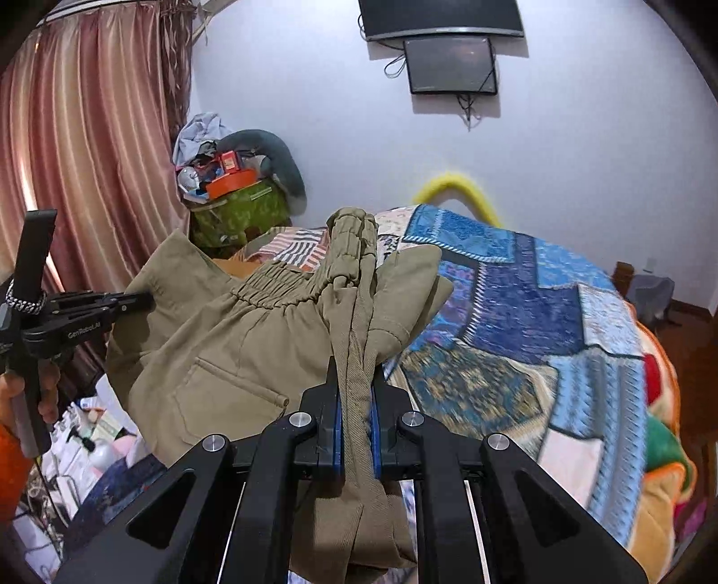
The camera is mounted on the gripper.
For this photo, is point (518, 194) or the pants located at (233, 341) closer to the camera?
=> The pants located at (233, 341).
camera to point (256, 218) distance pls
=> 142.6 cm.
